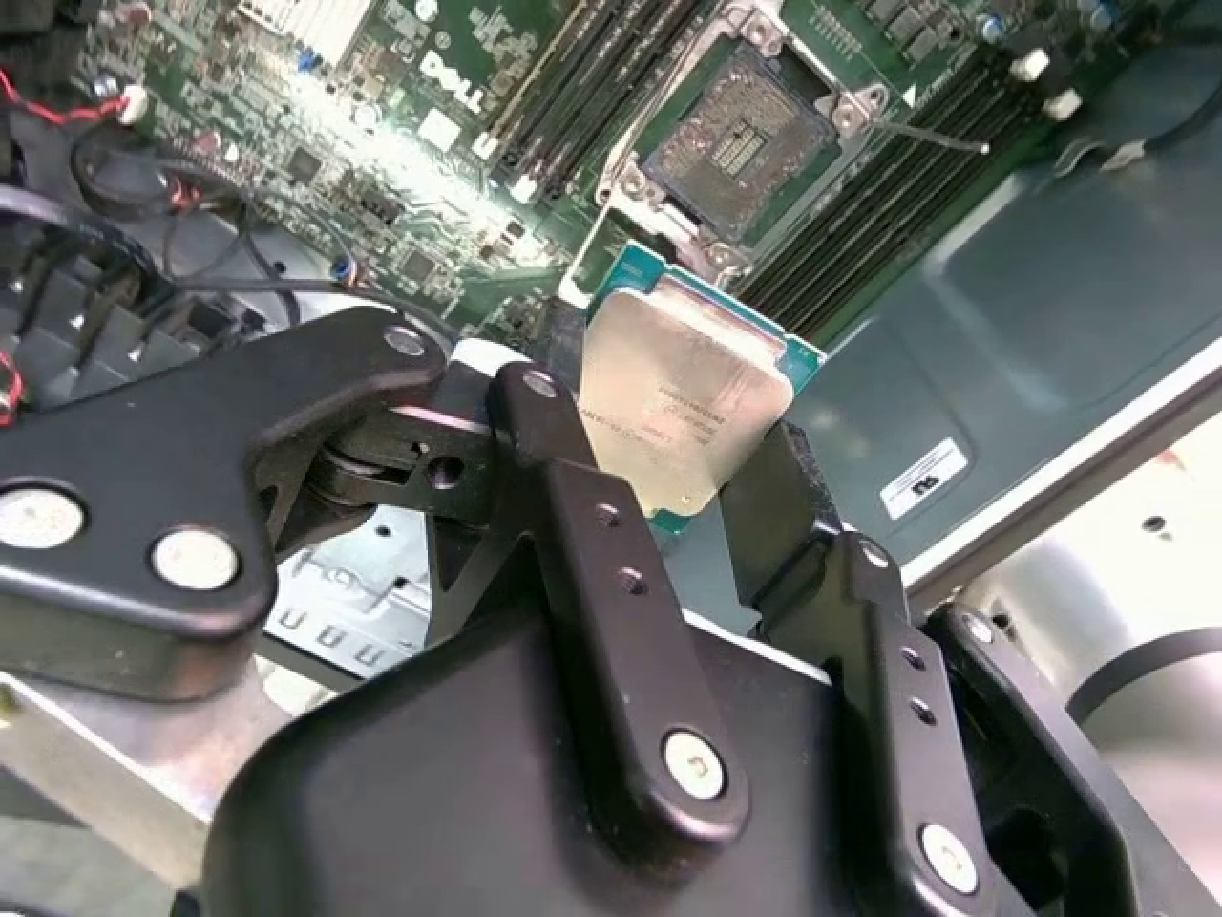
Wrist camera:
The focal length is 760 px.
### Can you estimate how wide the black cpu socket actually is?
5.6 cm

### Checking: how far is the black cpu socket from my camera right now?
29.3 cm

